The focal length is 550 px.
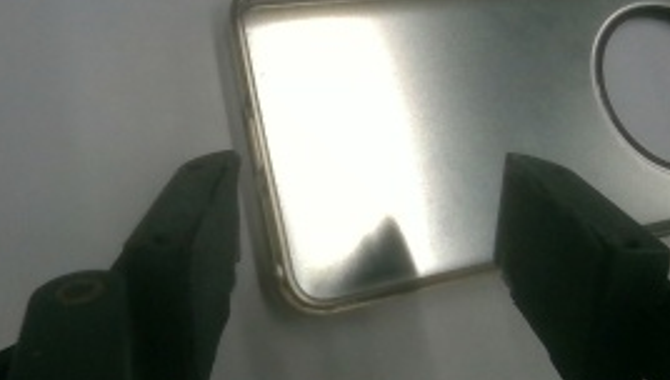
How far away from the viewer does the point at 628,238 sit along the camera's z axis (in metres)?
0.069

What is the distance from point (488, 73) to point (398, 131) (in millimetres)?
33

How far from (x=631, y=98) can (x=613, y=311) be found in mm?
116

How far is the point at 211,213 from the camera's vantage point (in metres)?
0.075

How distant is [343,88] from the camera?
13.9 centimetres

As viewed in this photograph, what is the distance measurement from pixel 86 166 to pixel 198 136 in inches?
1.01

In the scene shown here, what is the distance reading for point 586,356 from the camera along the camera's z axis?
0.233 feet

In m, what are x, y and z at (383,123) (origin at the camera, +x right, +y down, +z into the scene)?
(0.012, -0.017, 0.140)

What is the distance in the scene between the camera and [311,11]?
14.1 centimetres

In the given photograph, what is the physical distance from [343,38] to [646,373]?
4.02 inches

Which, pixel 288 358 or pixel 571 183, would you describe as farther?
pixel 288 358

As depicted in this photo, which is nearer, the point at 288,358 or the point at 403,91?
the point at 288,358

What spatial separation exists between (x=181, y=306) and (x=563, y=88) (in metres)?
0.132

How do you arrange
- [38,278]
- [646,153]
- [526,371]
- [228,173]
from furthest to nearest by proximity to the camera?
[646,153] → [526,371] → [38,278] → [228,173]

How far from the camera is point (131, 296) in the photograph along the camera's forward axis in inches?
2.56

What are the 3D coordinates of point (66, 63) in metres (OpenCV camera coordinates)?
(-0.062, -0.029, 0.122)

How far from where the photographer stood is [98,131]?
0.121 m

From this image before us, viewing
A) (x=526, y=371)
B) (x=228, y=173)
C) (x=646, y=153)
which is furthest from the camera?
(x=646, y=153)

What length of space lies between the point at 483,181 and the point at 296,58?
0.058 meters

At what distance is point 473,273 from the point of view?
0.451ft

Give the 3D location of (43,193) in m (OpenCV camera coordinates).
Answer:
(-0.063, 0.001, 0.116)

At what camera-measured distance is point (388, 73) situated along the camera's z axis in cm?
14.3

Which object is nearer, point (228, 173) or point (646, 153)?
point (228, 173)
